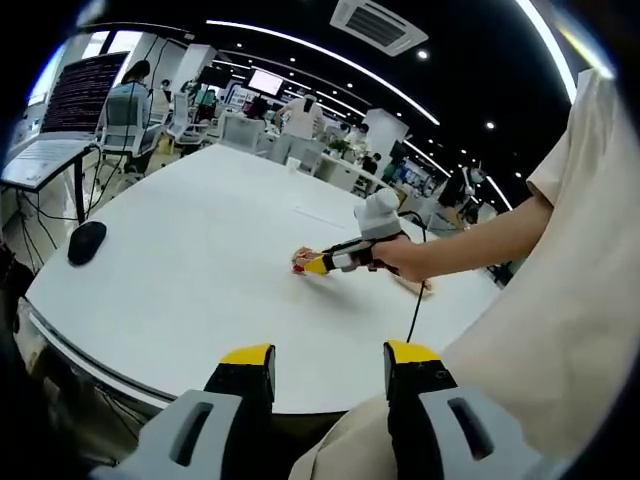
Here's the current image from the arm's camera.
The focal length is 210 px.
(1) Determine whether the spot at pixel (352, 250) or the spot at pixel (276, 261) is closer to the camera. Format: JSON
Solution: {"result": "spot at pixel (352, 250)"}
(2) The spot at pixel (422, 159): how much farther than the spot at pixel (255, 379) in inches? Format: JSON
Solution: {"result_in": 195.4}
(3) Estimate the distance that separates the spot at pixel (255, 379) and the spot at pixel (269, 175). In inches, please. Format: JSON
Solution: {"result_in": 45.3}
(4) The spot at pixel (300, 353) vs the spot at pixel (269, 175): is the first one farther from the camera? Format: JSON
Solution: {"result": false}
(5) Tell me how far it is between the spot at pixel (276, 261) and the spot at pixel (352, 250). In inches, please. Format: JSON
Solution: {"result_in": 7.2}
